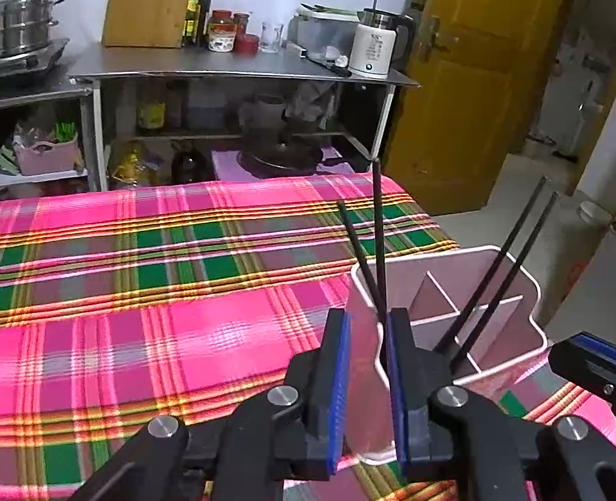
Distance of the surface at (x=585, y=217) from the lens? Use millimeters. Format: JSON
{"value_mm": 2252}
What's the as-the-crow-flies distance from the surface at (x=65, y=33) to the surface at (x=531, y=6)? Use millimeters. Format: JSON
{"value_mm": 2034}
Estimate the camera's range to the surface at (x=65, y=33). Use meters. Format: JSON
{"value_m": 1.134}
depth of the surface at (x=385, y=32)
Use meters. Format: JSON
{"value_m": 1.140}
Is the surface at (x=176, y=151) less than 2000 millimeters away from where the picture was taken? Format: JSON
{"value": true}
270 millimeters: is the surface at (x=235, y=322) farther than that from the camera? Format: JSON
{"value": true}
